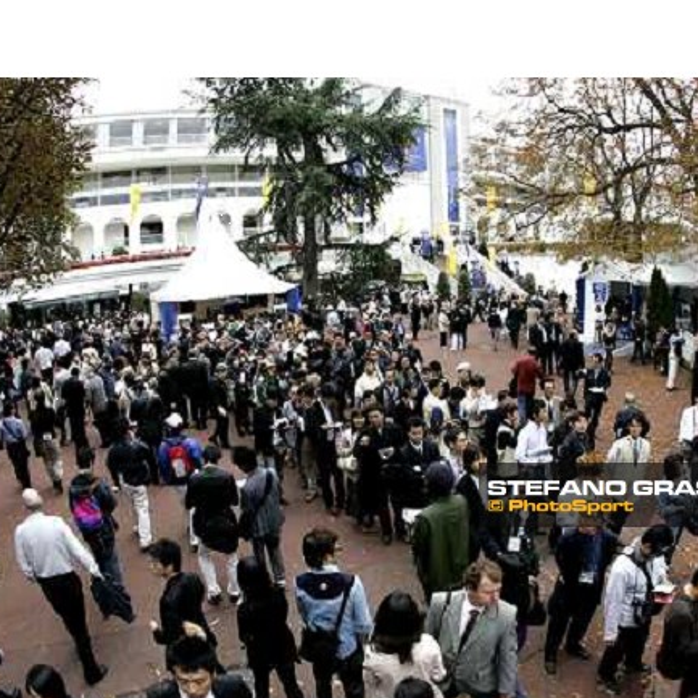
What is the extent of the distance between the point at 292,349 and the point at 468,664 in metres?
7.79

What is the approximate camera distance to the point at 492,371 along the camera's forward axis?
1567 cm

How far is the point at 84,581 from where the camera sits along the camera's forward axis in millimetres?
6340

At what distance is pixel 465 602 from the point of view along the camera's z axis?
4.27 m

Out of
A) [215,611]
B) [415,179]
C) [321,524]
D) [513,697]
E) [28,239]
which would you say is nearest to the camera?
[513,697]

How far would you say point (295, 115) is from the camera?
688 inches

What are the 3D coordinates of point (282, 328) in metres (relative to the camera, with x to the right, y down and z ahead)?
(-1.11, -0.35, 14.00)

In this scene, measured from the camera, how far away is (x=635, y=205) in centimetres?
1449

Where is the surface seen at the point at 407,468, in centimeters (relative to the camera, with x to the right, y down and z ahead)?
(48, 98, 671)

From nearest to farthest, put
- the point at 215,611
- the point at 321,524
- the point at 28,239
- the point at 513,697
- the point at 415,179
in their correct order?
the point at 513,697 < the point at 215,611 < the point at 321,524 < the point at 28,239 < the point at 415,179

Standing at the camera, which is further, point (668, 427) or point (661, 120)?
point (661, 120)

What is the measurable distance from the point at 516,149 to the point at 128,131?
28.7 ft

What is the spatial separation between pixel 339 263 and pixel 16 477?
13.2m

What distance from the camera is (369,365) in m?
9.32

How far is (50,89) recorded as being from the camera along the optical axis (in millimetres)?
7687

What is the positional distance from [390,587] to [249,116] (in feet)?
41.4

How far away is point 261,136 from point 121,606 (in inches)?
520

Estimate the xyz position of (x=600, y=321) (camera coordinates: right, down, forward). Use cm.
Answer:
(507, -55, 1645)

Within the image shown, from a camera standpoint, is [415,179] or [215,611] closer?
[215,611]

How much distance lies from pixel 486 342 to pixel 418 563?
14.1 meters

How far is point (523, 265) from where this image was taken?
98.1 ft

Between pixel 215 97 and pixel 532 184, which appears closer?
pixel 215 97

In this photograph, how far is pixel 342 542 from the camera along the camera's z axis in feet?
23.2
